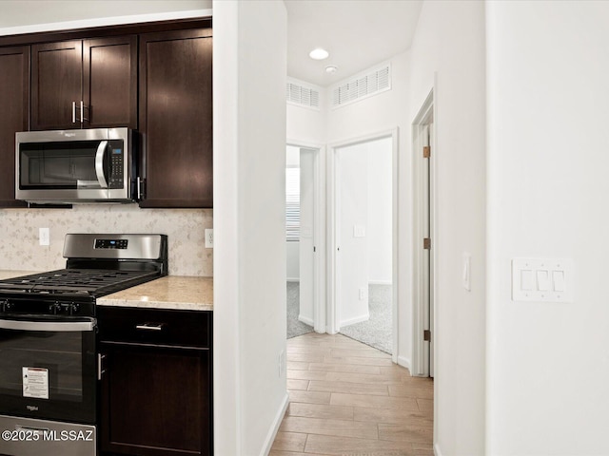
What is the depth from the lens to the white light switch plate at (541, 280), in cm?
119.2
